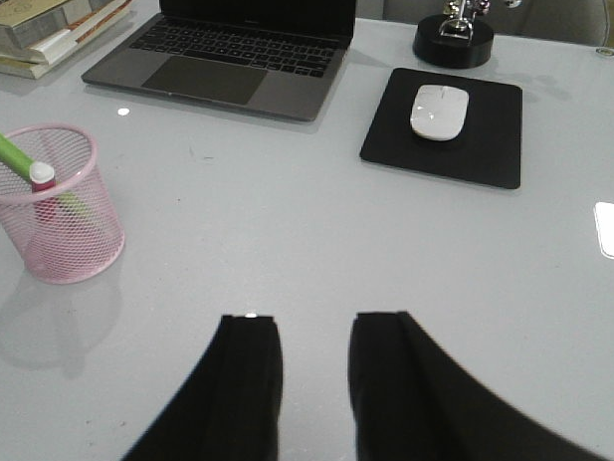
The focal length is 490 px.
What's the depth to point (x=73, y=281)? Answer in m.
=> About 0.403 m.
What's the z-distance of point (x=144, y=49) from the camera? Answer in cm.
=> About 66.3 cm.
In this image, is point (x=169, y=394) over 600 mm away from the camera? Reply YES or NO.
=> NO.
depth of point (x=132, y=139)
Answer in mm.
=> About 539 mm.
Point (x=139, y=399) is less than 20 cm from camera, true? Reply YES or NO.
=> NO.
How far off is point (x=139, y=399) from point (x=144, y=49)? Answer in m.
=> About 0.497 m.
